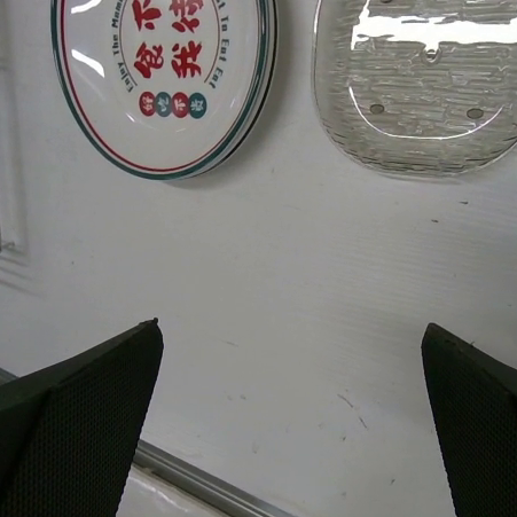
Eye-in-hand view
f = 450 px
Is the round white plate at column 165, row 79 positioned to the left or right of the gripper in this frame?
Easy: left.
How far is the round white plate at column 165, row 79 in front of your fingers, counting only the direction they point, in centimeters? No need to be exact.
Around 25 cm to go.
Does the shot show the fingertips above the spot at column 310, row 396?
Yes.
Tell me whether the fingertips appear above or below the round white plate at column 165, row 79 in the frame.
In the frame, the fingertips are below the round white plate at column 165, row 79.
